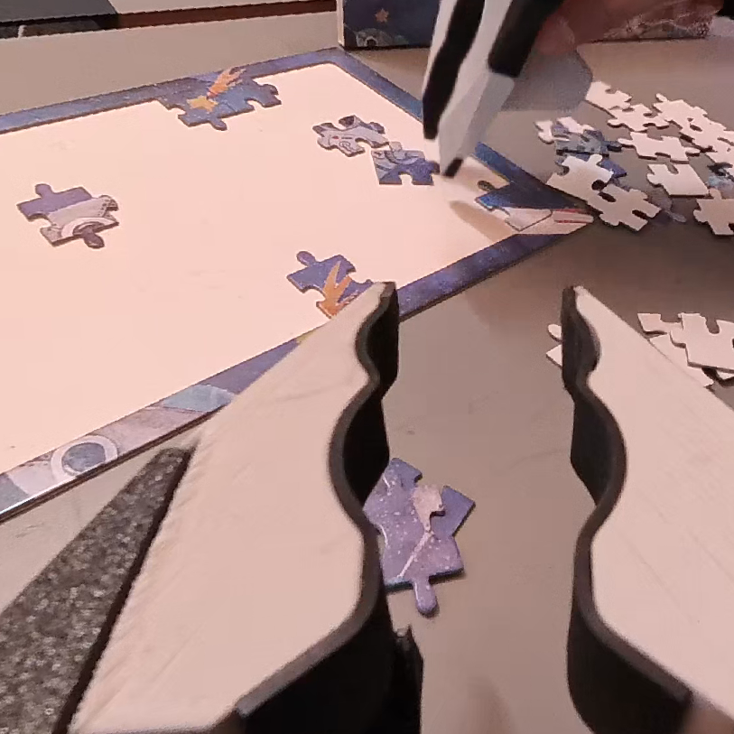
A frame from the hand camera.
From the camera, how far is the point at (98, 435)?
roughly 9.9 in
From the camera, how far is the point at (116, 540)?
roughly 3.4 in
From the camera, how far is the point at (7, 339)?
roughly 11.0 in
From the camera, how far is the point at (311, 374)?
roughly 4.3 in
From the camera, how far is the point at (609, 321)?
roughly 4.5 in
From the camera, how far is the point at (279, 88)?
roughly 16.7 in
